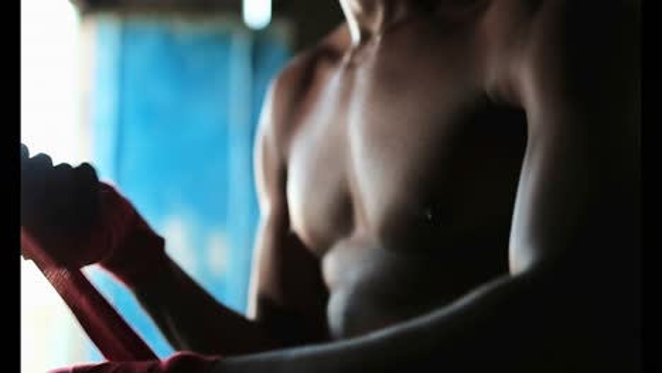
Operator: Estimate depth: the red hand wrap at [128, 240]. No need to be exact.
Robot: 1.5 m
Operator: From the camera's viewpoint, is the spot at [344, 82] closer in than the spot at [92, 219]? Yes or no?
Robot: no
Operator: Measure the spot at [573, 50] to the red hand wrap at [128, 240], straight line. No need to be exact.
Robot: 0.6 m
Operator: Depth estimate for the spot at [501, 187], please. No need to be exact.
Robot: 1.4 m
